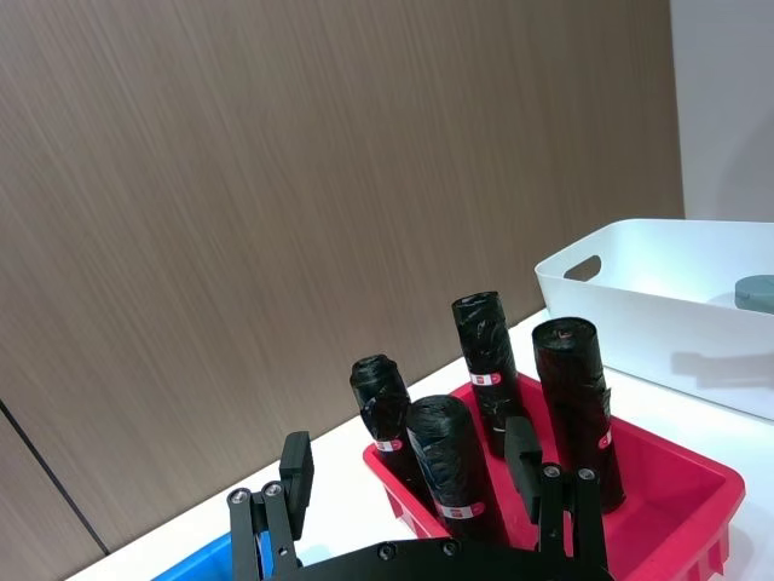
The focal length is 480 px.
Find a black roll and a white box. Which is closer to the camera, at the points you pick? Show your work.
Black roll: pixel (569, 357), depth ≈ 33.2 cm
White box: pixel (657, 301), depth ≈ 45.2 cm
Depths: 33.2 < 45.2
Closer to the camera: black roll
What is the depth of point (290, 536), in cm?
14.6
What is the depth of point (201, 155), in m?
0.490
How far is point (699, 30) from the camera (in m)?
0.725
